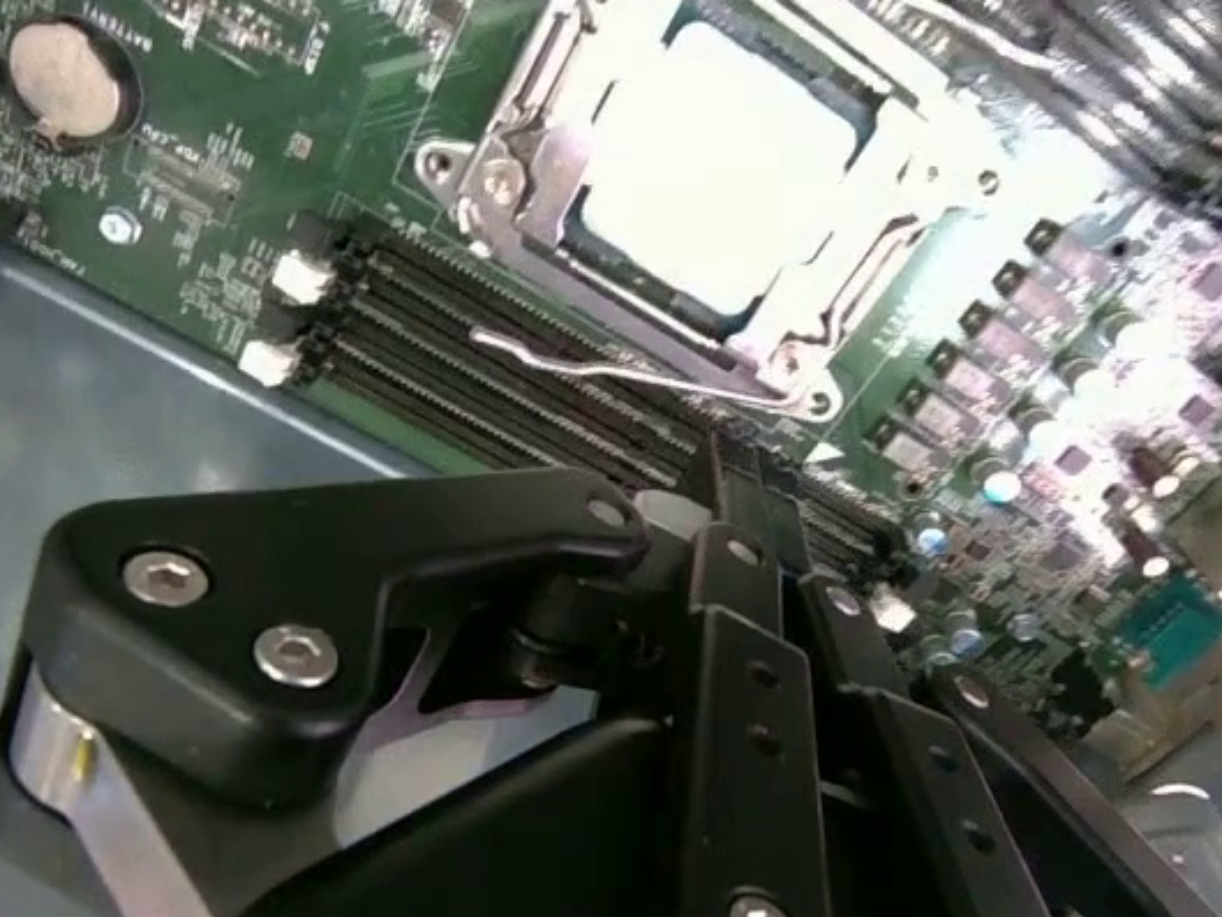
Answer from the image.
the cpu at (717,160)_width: 0.044 metres
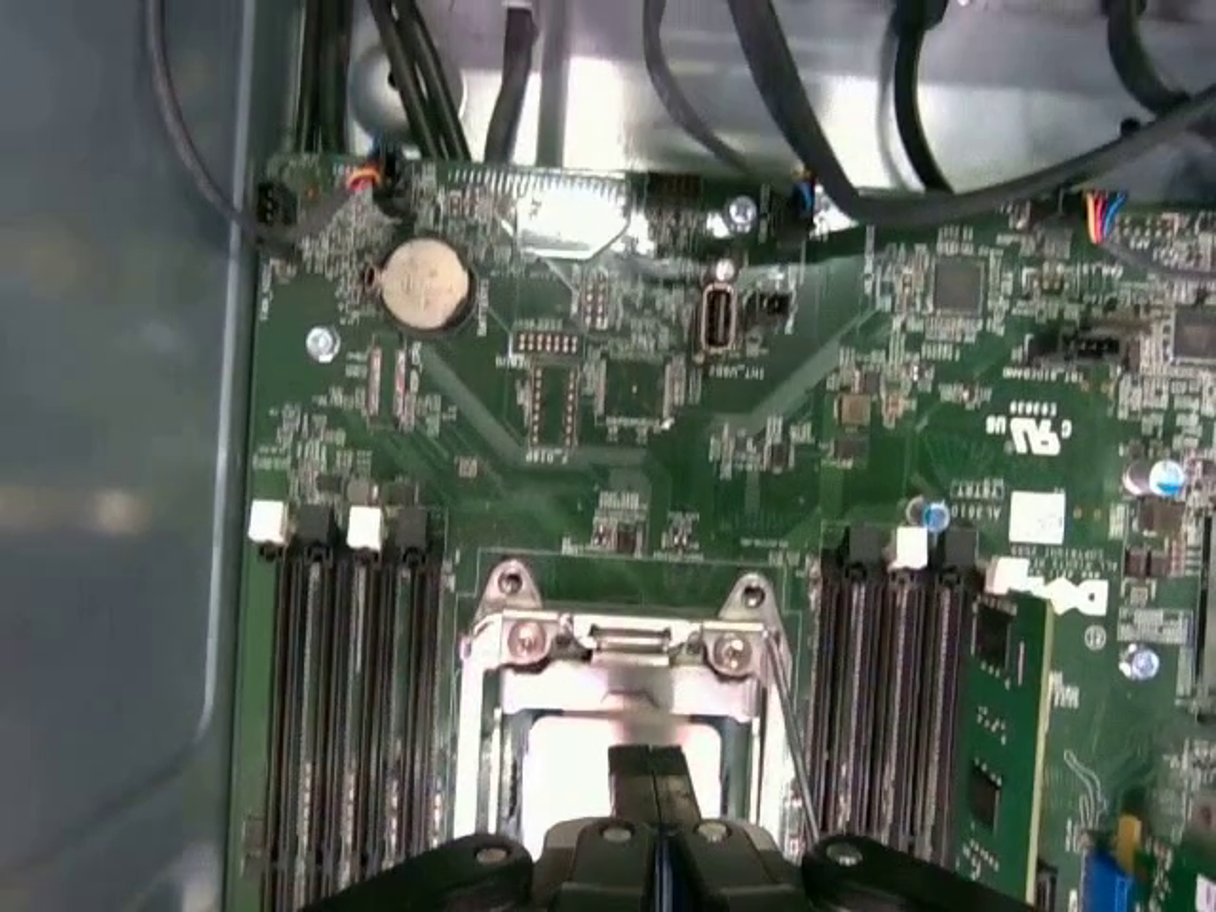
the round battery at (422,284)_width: 0.020 metres
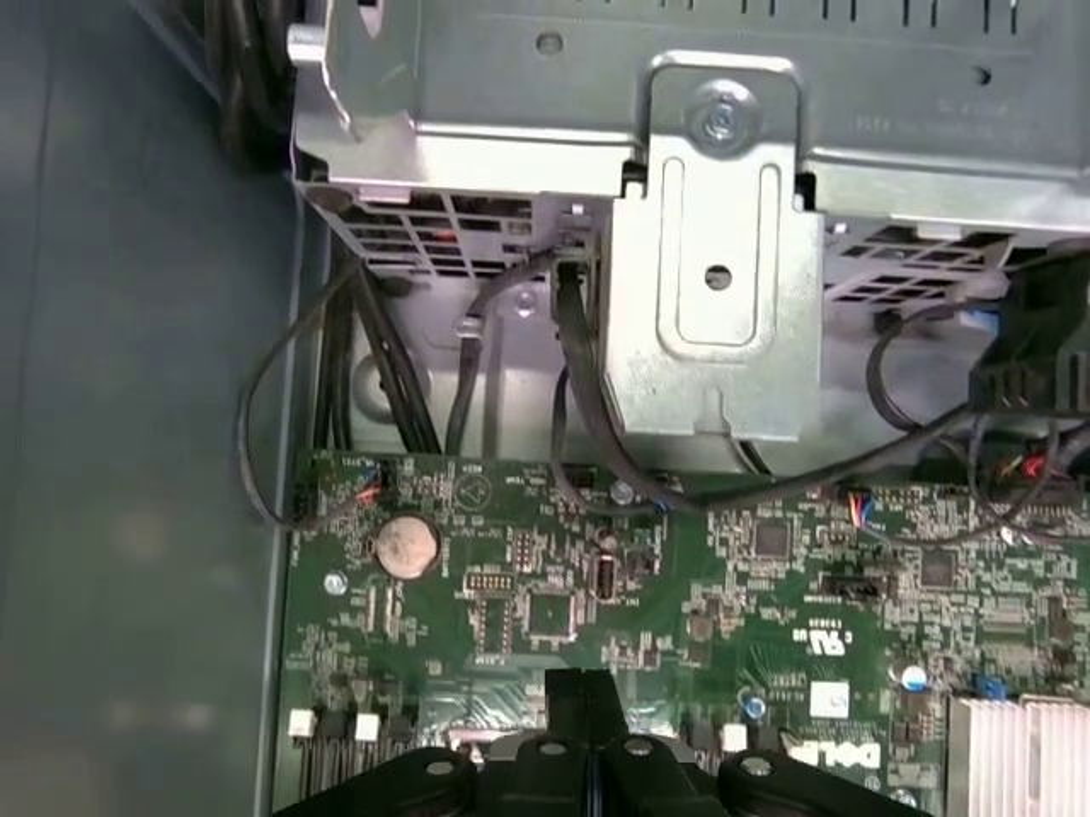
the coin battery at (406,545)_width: 0.022 metres
